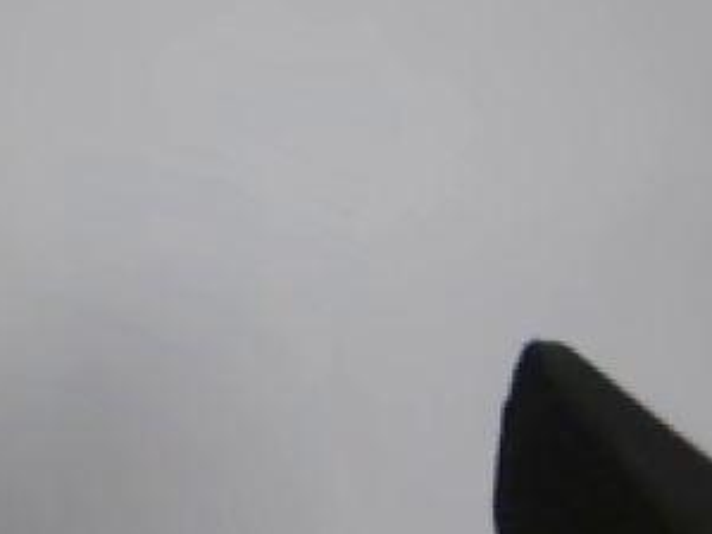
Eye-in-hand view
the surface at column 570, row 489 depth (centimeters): 11
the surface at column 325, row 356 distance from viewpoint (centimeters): 39
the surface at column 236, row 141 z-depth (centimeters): 44
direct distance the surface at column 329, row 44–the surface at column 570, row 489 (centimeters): 38
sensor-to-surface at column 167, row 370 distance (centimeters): 38
